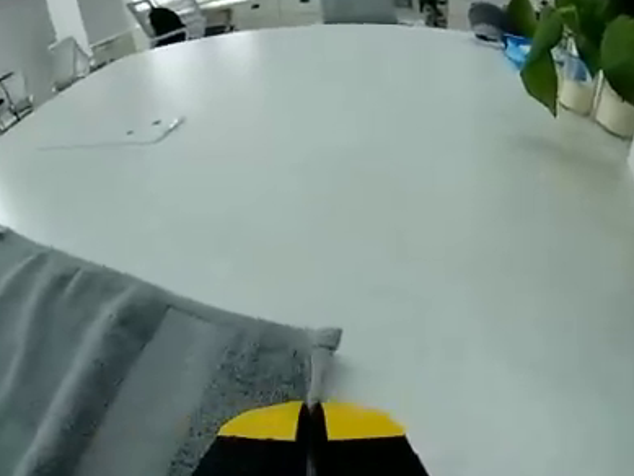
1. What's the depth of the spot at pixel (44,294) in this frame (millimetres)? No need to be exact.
177 mm
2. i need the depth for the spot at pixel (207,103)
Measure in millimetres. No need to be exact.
375 mm
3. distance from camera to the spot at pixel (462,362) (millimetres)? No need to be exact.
131 mm
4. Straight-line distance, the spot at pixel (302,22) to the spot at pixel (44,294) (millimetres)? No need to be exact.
2504 mm
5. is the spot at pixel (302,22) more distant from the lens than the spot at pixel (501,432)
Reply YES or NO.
YES
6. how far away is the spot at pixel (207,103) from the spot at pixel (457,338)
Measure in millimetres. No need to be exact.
366 mm
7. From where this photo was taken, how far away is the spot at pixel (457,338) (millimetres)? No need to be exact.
140 mm
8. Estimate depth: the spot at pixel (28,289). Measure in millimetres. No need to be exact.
181 mm
